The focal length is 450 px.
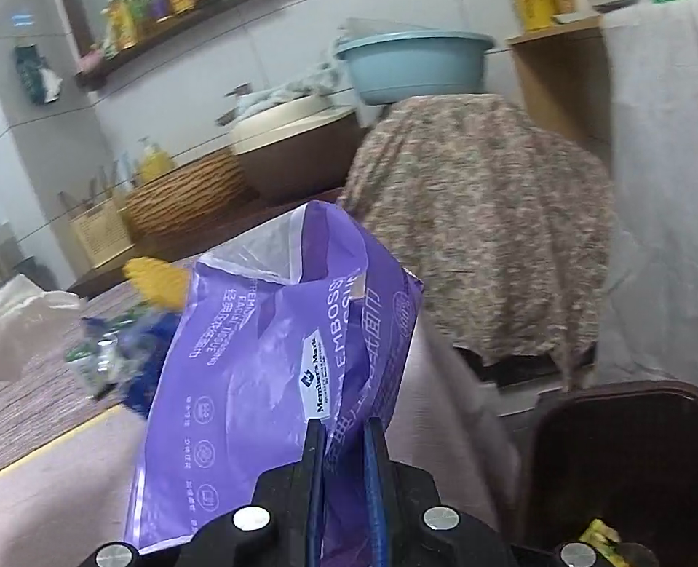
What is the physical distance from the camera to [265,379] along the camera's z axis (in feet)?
0.42

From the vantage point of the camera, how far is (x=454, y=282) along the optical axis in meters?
0.90

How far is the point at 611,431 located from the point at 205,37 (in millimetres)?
1384

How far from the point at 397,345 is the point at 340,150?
76.5cm

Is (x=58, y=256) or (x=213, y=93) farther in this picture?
(x=213, y=93)

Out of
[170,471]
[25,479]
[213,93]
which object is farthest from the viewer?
[213,93]

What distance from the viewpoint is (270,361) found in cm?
13.3

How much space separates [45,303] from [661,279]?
2.163 feet

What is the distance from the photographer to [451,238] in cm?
86.9

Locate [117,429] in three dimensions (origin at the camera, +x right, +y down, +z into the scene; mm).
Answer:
(-195, 120, 325)

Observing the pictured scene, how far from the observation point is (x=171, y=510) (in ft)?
0.36

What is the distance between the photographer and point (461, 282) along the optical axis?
899 millimetres

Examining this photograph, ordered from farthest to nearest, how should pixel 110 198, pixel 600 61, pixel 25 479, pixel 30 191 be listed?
pixel 110 198
pixel 30 191
pixel 600 61
pixel 25 479

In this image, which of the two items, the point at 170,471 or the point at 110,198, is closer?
the point at 170,471

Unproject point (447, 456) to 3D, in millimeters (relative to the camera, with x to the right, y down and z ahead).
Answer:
(62, 106, 259)

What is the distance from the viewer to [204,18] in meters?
1.10

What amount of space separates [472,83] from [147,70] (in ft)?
3.27

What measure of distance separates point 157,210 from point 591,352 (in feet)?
3.49

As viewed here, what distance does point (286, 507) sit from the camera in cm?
8.2

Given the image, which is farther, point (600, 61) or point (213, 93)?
point (213, 93)

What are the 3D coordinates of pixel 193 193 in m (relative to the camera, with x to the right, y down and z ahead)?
(-0.347, -0.206, 0.952)

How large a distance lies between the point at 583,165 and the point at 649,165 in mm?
376

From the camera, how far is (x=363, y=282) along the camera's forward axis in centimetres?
14.0
